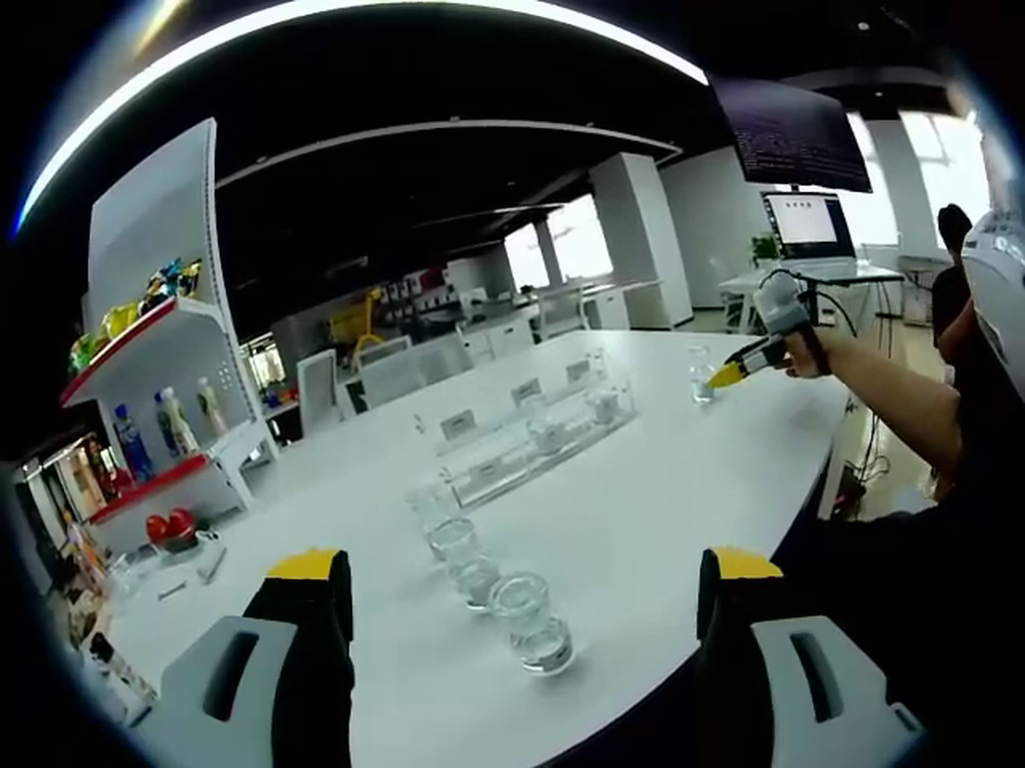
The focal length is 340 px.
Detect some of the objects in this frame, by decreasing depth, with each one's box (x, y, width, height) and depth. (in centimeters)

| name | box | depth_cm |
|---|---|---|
| white chair | [538, 288, 51, 53] | 300.6 |
| white chair | [354, 336, 59, 35] | 223.4 |
| white chair | [709, 256, 44, 77] | 219.9 |
| green potted plant | [751, 234, 29, 35] | 212.4 |
| white chair | [296, 349, 44, 88] | 137.5 |
| white chair | [360, 334, 112, 74] | 127.7 |
| clear glass jar | [586, 387, 35, 39] | 54.7 |
| clear glass jar | [689, 344, 27, 59] | 53.2 |
| clear glass jar | [426, 518, 54, 47] | 25.3 |
| clear glass jar | [488, 573, 85, 102] | 17.9 |

